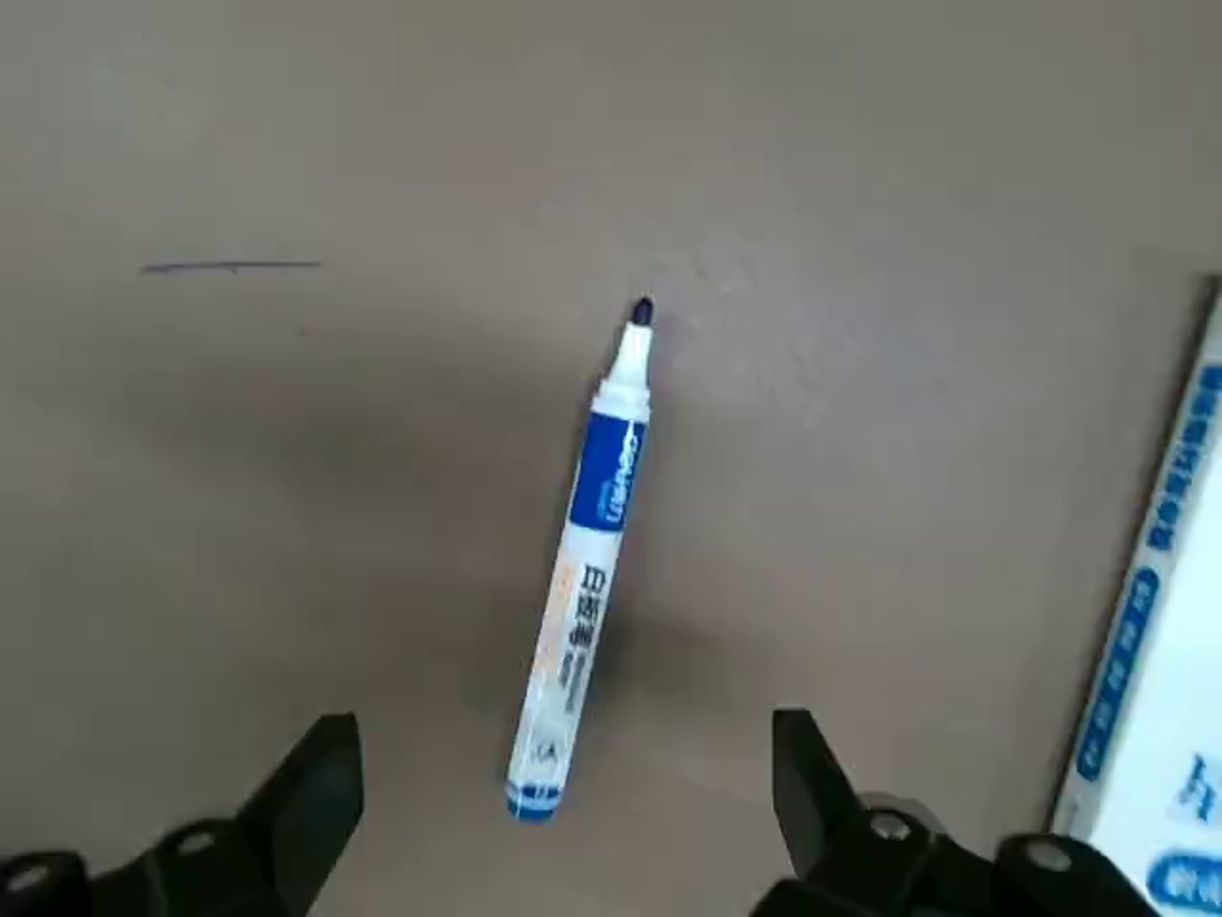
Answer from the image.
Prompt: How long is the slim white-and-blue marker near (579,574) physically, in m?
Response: Approximately 0.137 m

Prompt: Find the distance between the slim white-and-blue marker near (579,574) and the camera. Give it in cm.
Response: Approximately 18.5 cm

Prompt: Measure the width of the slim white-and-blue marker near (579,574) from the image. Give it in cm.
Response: Approximately 1.5 cm

